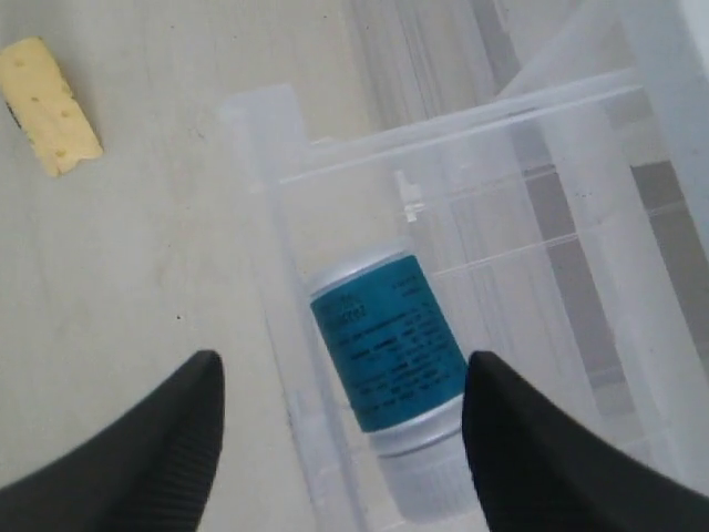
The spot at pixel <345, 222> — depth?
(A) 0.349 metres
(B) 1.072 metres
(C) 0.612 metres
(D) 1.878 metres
A
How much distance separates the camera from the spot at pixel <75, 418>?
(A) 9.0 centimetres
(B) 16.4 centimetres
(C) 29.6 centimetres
C
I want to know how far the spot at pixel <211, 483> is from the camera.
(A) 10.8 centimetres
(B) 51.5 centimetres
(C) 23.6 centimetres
A
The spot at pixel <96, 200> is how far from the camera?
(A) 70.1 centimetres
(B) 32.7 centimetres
B
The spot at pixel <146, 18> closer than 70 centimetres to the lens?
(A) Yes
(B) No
A
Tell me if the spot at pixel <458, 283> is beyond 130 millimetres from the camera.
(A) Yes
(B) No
A
